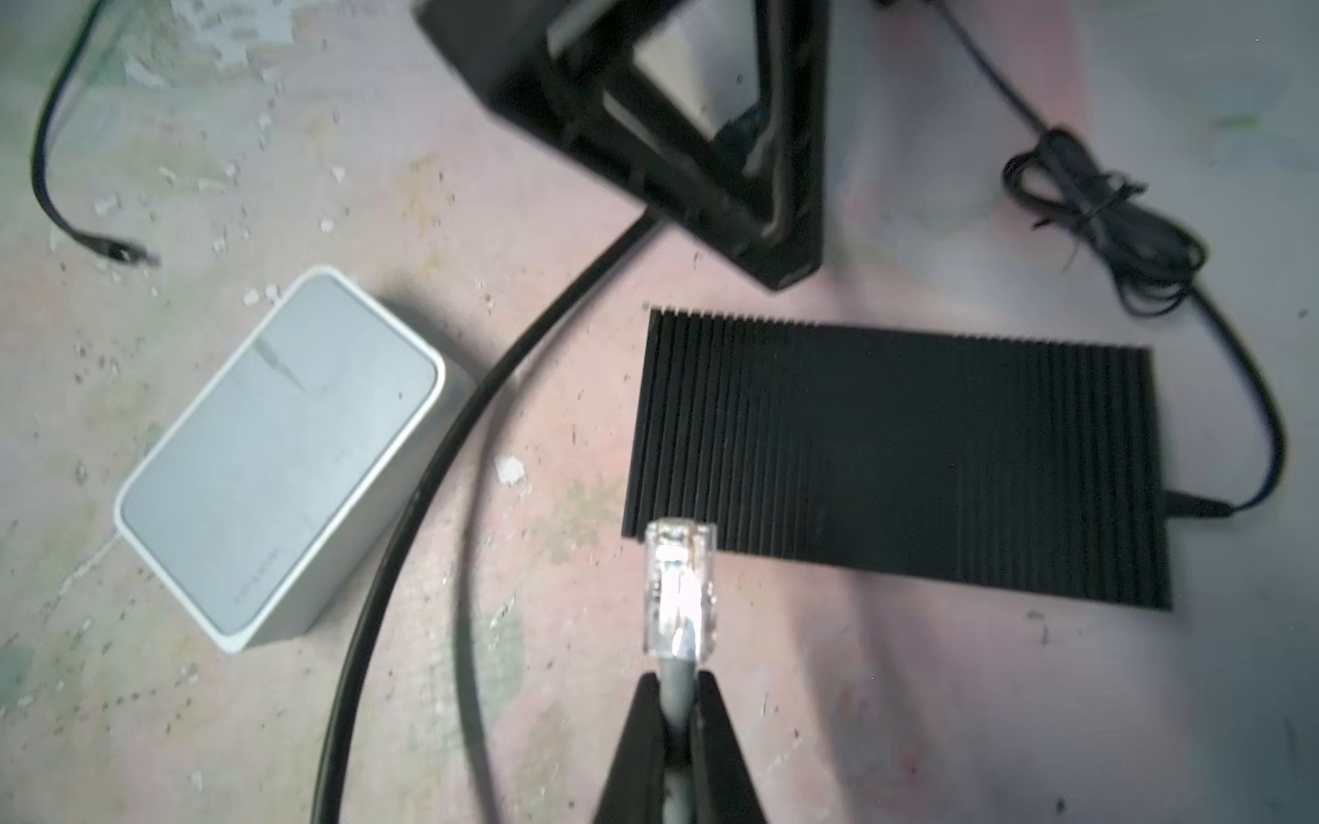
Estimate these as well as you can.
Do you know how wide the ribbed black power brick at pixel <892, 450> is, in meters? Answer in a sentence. A grasp on the ribbed black power brick at pixel <892, 450> requires a jaw opening of about 0.077 m.
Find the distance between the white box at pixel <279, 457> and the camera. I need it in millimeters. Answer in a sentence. The camera sees the white box at pixel <279, 457> at a depth of 150 mm.
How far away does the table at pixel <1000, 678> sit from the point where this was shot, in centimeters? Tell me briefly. The depth of the table at pixel <1000, 678> is 13.9 cm.
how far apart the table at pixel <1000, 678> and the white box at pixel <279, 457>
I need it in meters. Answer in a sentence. Measured point to point, the table at pixel <1000, 678> and the white box at pixel <279, 457> are 0.234 m apart.
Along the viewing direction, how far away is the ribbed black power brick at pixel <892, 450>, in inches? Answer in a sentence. The ribbed black power brick at pixel <892, 450> lies at roughly 6.0 in from the camera.
